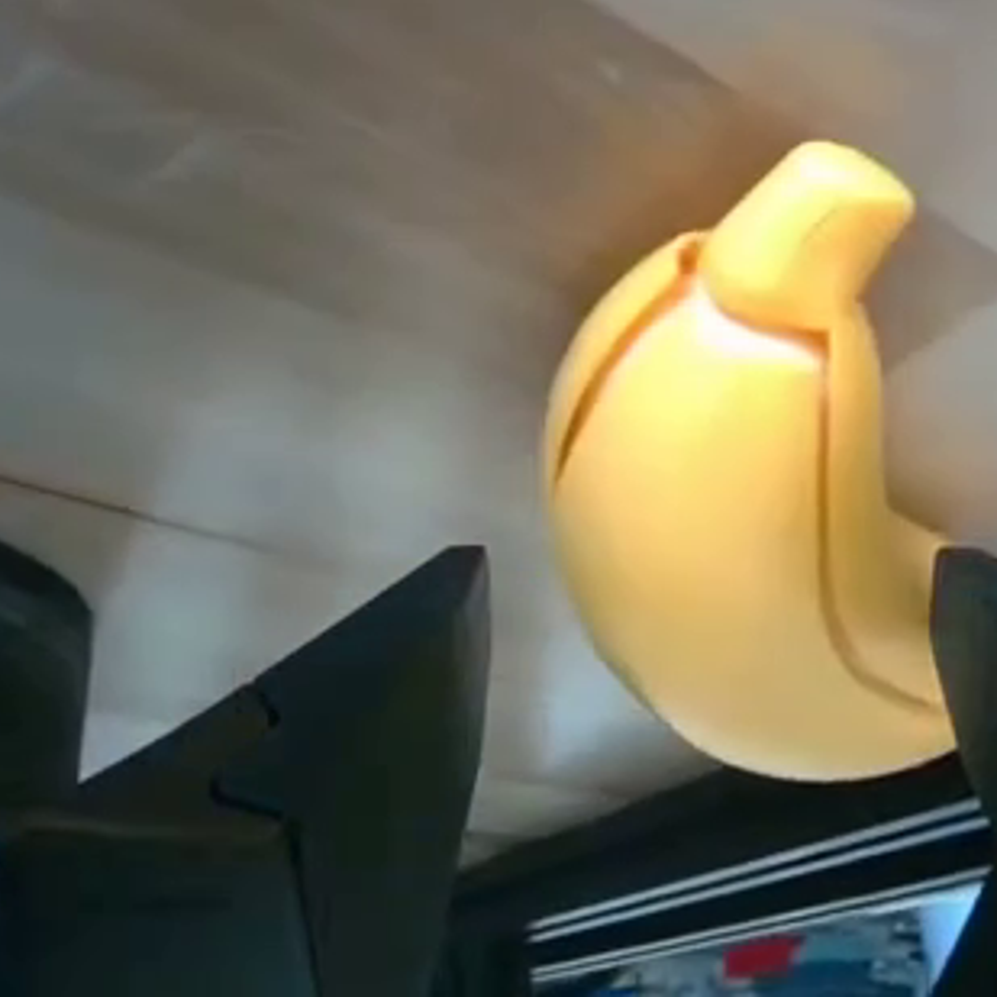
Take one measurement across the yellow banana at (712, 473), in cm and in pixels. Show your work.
True size ~ 3.3 cm
Opposite edges: (548, 491), (881, 456)
Size in pixels = sqrt((881 - 548)**2 + (491 - 456)**2) = 335 px
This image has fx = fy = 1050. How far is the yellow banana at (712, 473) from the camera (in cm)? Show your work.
Distance from the camera = focal length * true size / size in pixels = 1050 * 3.3 / 335 = 10.3 cm
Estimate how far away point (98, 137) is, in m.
0.082
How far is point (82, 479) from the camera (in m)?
0.127
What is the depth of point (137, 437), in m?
0.118
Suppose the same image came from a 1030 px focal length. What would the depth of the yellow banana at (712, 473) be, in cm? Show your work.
Distance from the camera = focal length * true size / size in pixels = 1030 * 3.3 / 335 = 10.1 cm
